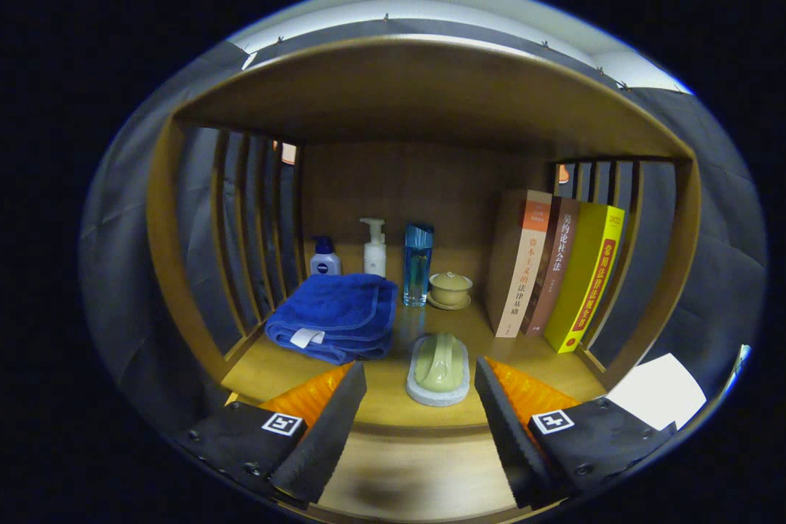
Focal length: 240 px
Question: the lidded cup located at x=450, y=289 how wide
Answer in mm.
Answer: Somewhere near 80 millimetres.

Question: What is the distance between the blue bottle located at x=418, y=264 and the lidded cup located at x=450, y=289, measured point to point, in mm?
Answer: Around 80 millimetres, point to point.

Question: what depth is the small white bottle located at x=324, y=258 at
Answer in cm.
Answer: It's roughly 45.5 centimetres from the lens.

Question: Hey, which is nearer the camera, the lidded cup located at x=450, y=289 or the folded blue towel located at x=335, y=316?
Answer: The folded blue towel is in front.

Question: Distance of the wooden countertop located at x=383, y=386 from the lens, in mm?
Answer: It's 268 millimetres away.

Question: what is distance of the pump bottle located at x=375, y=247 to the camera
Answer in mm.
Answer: 453 millimetres.

